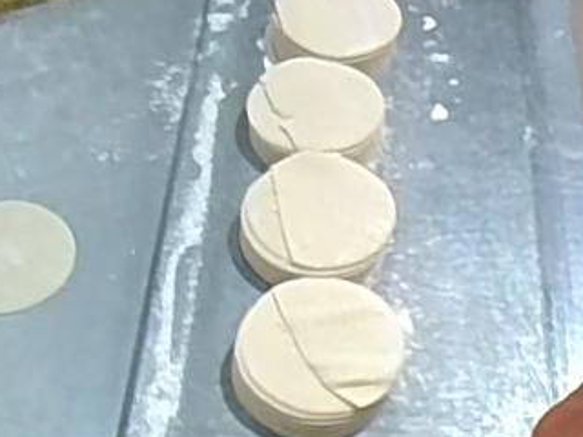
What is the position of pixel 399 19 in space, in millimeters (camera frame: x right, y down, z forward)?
(78, -144, 733)

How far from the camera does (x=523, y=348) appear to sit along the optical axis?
1.935 ft

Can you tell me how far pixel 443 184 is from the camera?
66.4 cm

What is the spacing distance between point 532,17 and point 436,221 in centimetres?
22.6

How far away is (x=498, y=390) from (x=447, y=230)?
0.370 ft

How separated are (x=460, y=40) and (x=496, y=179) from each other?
0.13m

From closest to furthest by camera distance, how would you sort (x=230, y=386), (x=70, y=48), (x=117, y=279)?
(x=230, y=386) → (x=117, y=279) → (x=70, y=48)

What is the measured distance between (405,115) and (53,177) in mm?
240

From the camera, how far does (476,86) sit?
719 millimetres

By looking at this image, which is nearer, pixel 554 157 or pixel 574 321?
pixel 574 321

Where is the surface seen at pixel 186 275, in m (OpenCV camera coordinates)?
(-0.062, 0.034, 0.606)

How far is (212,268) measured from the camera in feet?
2.01

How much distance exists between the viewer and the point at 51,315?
2.011 feet

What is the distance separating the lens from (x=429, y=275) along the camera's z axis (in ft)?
2.03

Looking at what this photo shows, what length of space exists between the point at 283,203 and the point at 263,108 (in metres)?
0.08

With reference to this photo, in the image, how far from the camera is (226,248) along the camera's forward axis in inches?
24.55

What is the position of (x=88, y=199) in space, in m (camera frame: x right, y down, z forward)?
(-0.132, -0.012, 0.662)

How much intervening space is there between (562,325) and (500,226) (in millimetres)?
77

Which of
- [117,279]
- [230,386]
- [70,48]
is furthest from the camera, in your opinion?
[70,48]

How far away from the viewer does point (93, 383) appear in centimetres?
58.4

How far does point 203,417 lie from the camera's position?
553mm

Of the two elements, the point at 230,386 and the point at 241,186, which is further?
the point at 241,186

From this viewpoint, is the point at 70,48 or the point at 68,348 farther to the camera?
the point at 70,48
